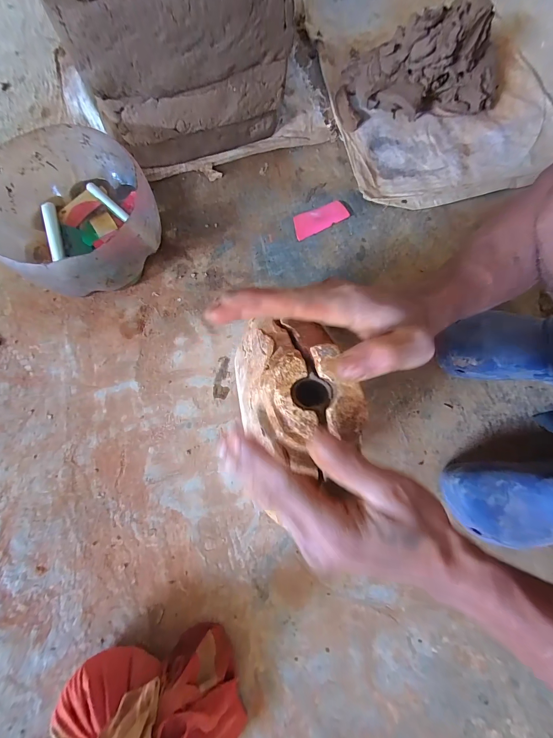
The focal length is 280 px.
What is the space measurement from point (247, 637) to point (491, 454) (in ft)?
1.43

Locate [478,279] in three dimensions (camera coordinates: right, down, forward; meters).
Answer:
(0.177, -0.081, 0.257)

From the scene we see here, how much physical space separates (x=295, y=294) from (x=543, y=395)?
521 mm

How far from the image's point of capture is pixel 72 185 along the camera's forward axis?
47.8cm

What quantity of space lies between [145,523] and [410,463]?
407 millimetres

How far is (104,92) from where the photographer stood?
36.3cm

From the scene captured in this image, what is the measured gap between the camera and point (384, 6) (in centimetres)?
64.4

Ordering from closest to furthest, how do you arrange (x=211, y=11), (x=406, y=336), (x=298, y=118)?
(x=406, y=336), (x=211, y=11), (x=298, y=118)

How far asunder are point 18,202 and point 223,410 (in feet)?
1.59

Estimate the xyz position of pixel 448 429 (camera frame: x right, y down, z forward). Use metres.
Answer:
(0.270, 0.092, 0.470)

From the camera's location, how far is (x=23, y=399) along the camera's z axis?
0.43 m

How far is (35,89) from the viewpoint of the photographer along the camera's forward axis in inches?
21.83

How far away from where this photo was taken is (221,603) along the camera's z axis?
0.40m

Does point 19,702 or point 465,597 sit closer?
point 465,597

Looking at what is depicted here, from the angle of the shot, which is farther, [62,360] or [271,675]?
[62,360]

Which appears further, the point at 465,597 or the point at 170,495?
the point at 170,495

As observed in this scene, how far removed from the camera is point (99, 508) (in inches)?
16.23

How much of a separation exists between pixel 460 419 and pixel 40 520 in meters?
0.66

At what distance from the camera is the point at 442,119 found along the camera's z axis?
0.57m

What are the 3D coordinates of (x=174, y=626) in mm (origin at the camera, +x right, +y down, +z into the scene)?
(-142, 347, 392)

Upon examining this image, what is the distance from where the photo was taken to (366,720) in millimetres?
386

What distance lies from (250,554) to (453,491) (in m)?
0.30

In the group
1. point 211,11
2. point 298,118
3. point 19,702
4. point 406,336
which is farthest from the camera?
point 298,118
